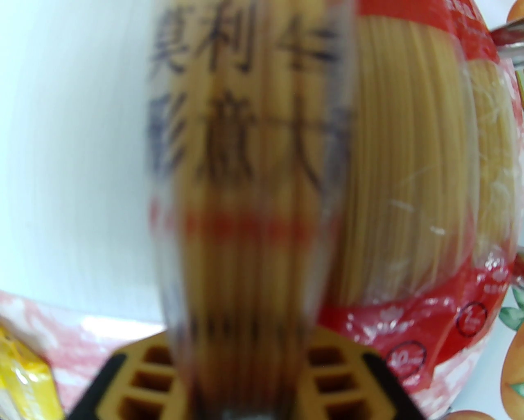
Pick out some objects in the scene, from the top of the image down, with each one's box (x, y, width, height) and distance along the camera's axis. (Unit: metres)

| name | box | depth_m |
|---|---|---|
| white board | [0, 0, 161, 321] | 0.101 |
| pink marbled board | [0, 292, 487, 126] | 0.172 |

